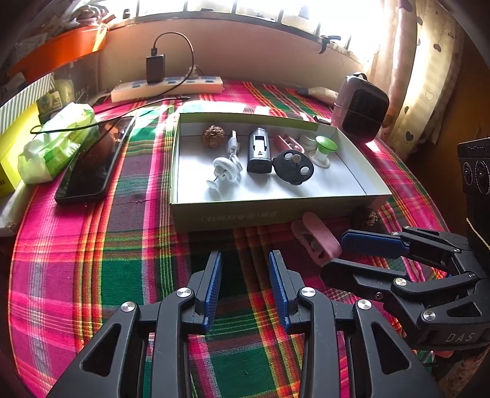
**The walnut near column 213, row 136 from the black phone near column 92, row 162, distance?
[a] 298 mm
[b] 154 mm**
b

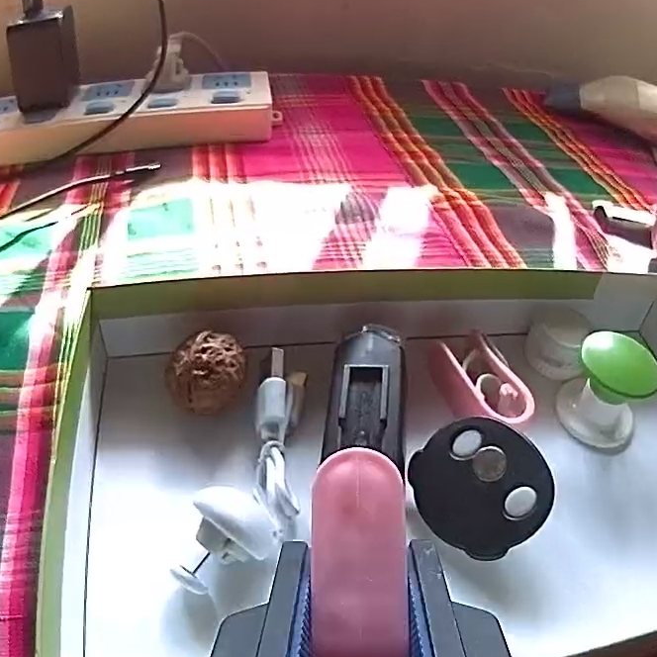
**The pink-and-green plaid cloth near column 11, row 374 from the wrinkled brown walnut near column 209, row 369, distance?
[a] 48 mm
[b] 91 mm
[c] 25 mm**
b

